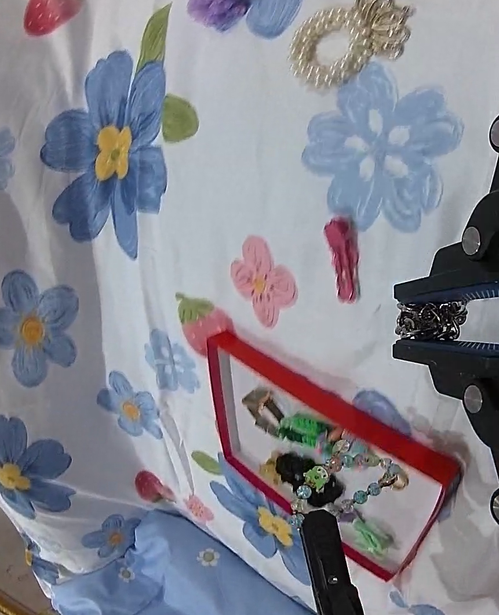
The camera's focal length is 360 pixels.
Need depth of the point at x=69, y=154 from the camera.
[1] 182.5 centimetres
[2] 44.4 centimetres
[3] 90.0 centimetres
[2]
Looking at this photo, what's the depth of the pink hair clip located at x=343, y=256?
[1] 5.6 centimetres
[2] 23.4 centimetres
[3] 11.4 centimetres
[2]
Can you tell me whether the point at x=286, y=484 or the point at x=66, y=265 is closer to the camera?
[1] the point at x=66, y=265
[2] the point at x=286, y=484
[2]
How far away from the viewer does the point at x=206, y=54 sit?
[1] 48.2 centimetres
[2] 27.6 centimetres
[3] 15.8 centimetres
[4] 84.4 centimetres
[2]
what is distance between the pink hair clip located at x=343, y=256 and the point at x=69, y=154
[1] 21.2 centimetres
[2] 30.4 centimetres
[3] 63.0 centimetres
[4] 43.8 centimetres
[4]
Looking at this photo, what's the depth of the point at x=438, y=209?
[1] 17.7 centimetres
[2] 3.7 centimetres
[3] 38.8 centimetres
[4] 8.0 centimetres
[1]
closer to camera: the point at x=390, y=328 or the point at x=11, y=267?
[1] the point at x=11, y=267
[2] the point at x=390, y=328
[2]
